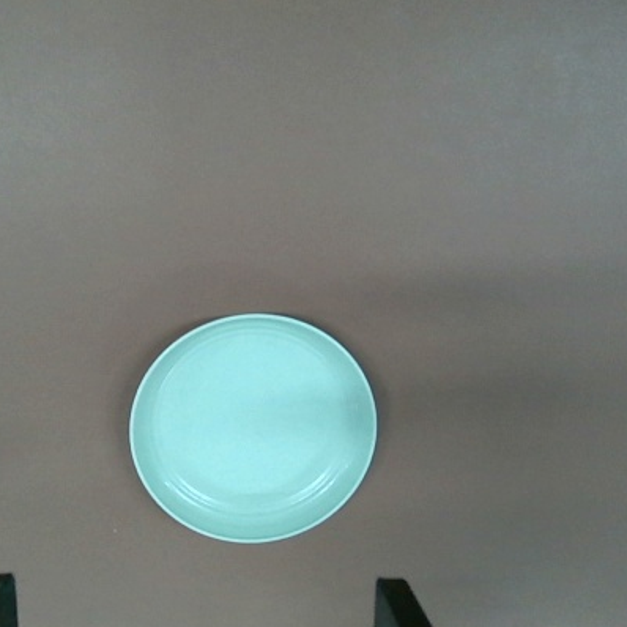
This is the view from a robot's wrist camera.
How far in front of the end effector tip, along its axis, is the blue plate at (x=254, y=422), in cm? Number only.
34.5
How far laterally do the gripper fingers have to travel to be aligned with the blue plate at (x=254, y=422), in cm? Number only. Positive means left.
-2.5
